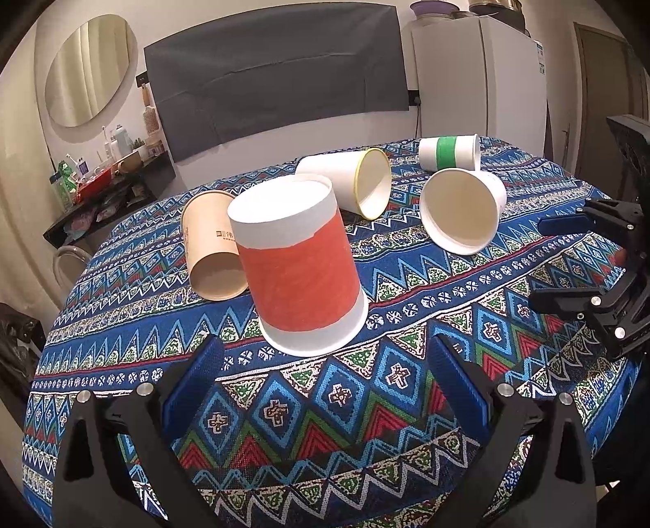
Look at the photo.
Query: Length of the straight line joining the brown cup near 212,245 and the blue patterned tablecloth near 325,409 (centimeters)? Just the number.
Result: 13.3
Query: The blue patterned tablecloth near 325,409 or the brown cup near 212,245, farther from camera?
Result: brown cup
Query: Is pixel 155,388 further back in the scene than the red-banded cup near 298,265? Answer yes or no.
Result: No.
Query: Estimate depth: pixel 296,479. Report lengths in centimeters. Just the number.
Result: 8.9
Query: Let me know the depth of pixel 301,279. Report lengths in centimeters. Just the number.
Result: 11.8
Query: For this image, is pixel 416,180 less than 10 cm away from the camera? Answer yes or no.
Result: No.
